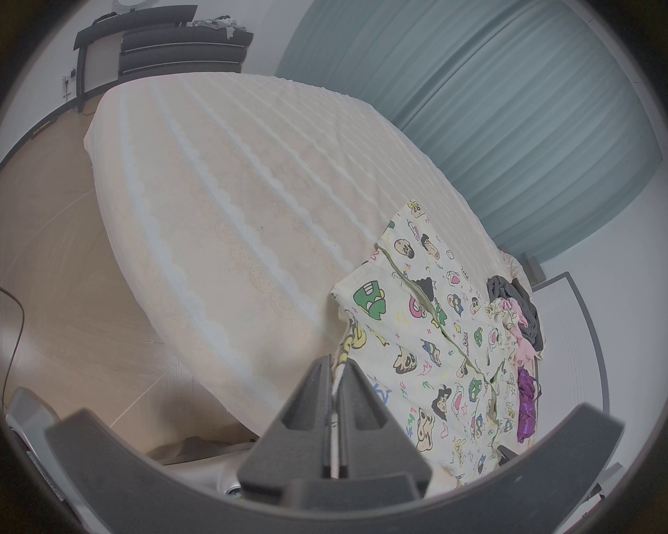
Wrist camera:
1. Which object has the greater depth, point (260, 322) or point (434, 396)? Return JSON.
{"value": "point (434, 396)"}
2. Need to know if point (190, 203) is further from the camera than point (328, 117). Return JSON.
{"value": false}
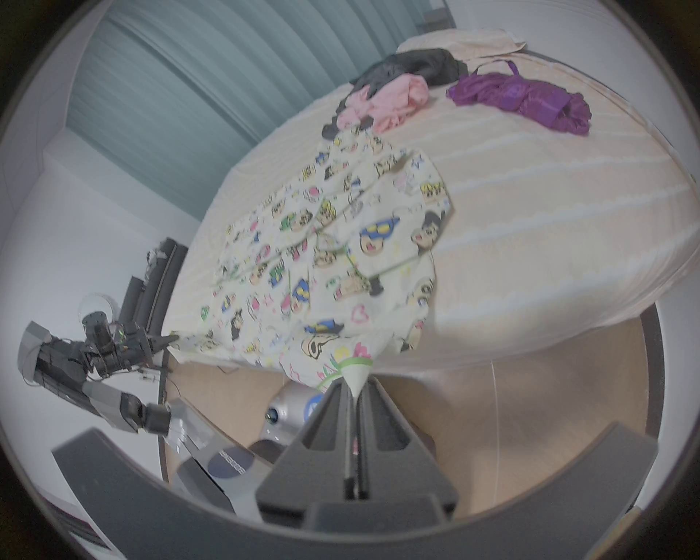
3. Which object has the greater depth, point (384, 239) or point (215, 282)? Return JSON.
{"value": "point (215, 282)"}
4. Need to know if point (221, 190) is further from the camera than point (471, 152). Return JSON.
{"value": true}
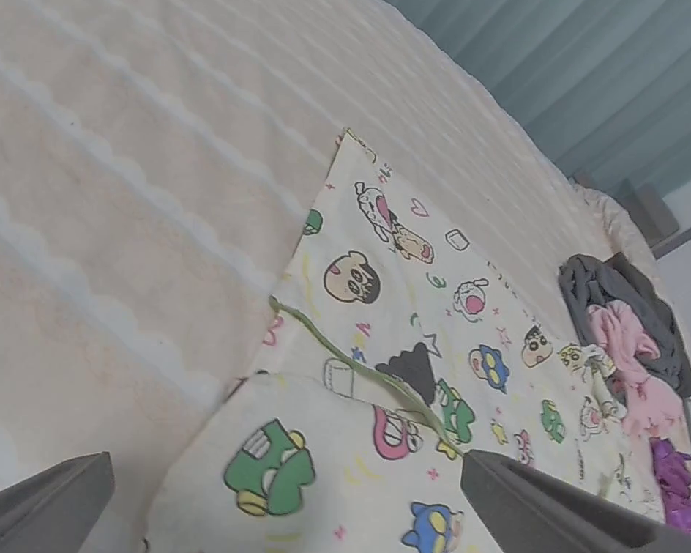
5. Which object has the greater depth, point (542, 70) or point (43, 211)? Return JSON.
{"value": "point (542, 70)"}
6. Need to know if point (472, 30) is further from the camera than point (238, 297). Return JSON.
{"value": true}
